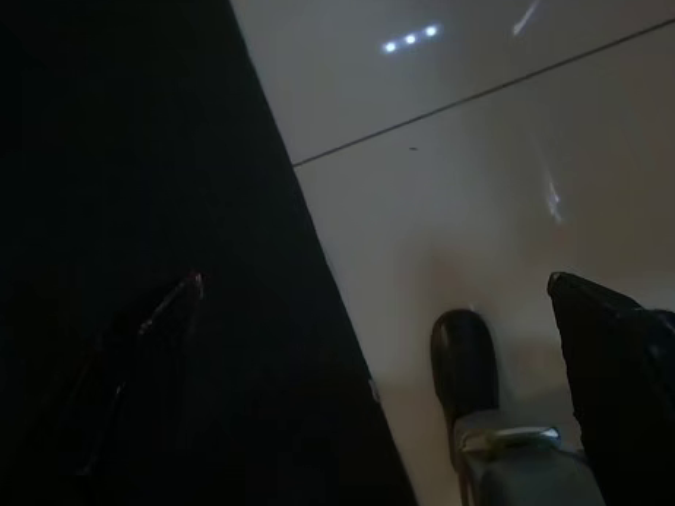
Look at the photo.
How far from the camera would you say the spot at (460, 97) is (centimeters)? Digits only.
62.6
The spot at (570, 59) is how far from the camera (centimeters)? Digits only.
61.7
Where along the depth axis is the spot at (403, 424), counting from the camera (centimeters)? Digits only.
61.4
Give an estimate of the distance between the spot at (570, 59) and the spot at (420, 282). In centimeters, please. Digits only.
28.3
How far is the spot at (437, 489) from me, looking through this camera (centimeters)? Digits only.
60.5
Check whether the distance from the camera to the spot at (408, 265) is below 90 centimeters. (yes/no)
yes
